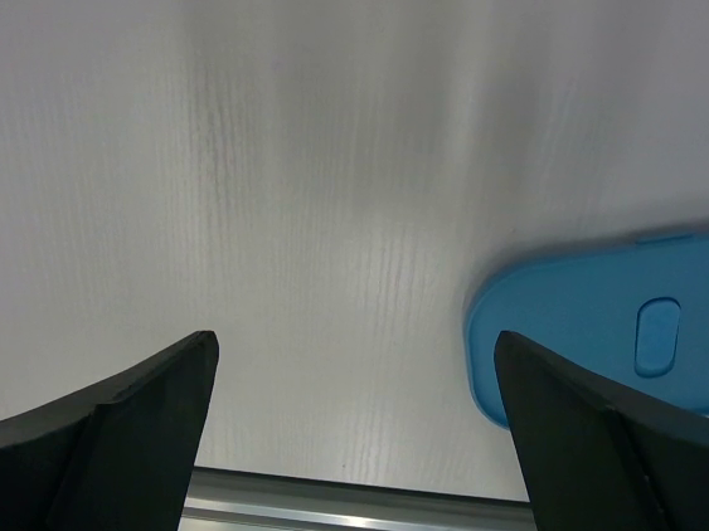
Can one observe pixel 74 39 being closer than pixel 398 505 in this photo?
Yes

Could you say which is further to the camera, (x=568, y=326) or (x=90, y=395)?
(x=568, y=326)

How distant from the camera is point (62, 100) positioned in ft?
0.716

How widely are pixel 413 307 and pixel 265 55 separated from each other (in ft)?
0.437

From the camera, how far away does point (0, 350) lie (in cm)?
27.3

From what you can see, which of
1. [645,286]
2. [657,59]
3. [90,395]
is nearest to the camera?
[90,395]

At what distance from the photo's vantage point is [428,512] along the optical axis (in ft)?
0.995

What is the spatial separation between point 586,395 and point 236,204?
18.0cm

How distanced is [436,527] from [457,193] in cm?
21.6

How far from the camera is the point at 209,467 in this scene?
302mm

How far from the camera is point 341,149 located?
0.219 m

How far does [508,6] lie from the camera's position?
193mm

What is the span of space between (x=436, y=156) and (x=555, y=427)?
14.1 centimetres

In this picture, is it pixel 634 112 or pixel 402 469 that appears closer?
pixel 634 112

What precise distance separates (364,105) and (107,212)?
0.132 meters

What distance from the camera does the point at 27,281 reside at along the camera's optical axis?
0.255 m

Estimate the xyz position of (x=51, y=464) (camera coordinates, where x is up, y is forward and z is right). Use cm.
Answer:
(-2.9, 7.0, -4.4)

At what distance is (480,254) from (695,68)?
0.373 ft

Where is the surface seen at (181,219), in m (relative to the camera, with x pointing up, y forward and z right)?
(0.022, 0.237, -0.082)

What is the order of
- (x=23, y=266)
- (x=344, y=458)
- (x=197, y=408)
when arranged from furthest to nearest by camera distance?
(x=344, y=458), (x=23, y=266), (x=197, y=408)

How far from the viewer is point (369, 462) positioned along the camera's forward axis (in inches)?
11.34

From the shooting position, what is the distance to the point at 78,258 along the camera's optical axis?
0.248m

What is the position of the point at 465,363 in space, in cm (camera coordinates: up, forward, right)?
(-5.1, 25.7, 5.8)
